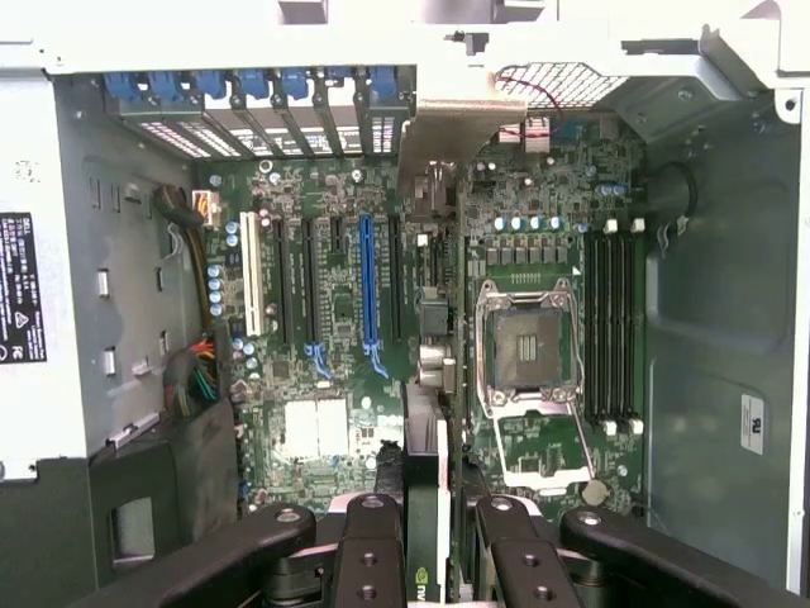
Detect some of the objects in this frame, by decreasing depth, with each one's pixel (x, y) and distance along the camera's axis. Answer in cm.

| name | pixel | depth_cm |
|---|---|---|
| green motherboard | [320, 274] | 36.1 |
| colored wire bundle | [190, 381] | 30.9 |
| colored wire bundle | [171, 202] | 29.1 |

